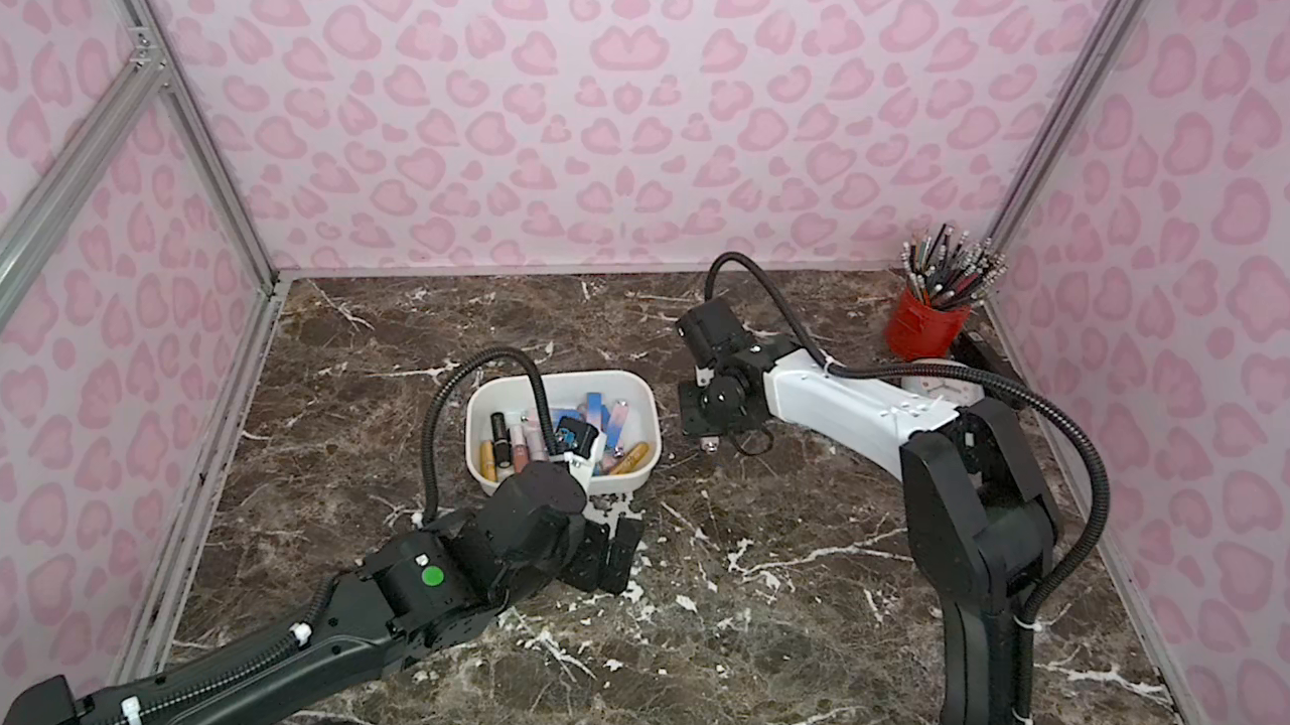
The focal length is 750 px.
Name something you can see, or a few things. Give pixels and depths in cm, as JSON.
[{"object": "bundle of pens", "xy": [946, 270], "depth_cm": 104.7}, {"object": "red pen holder cup", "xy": [915, 330], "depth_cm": 105.5}]
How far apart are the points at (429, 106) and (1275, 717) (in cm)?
119.0
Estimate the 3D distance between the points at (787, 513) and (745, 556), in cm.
8.5
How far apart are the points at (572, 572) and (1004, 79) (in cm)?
88.0
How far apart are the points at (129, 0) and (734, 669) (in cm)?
104.8
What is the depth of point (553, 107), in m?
1.053
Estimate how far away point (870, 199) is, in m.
1.185
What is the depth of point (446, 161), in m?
1.120
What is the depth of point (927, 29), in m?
0.972
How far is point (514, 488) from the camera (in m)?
0.558
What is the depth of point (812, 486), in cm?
98.9
